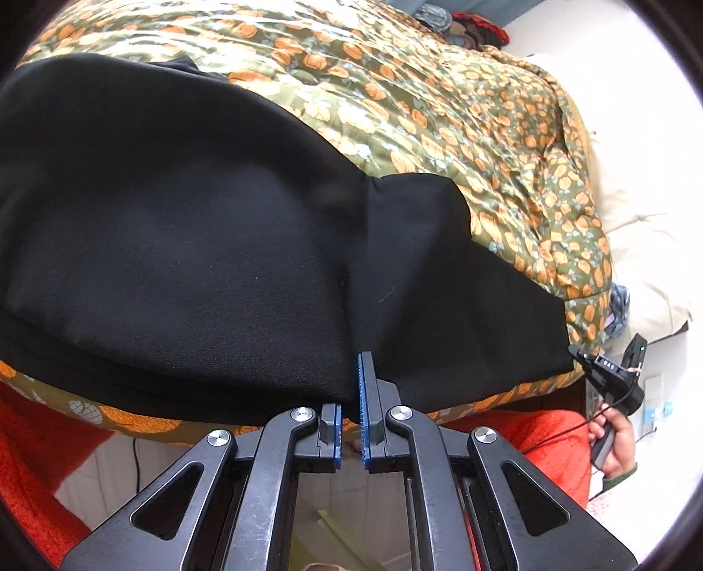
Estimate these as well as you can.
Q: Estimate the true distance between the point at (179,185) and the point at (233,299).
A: 7.7 centimeters
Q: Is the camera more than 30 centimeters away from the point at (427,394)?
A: Nope
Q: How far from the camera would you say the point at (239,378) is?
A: 10.0 centimeters
